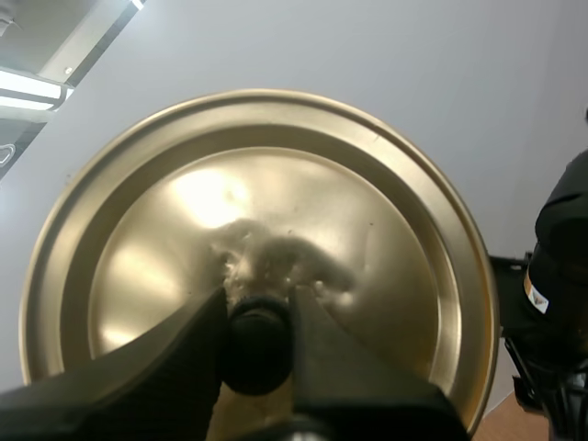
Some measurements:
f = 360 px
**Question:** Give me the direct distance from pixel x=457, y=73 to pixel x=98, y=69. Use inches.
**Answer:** Roughly 17in

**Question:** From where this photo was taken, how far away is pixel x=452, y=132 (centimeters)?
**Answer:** Roughly 47cm

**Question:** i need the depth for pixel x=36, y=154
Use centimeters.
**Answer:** Roughly 39cm

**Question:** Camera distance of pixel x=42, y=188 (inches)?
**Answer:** Roughly 16in

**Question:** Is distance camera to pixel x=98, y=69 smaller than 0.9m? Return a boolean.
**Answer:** True

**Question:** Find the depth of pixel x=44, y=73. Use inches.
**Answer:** Roughly 111in

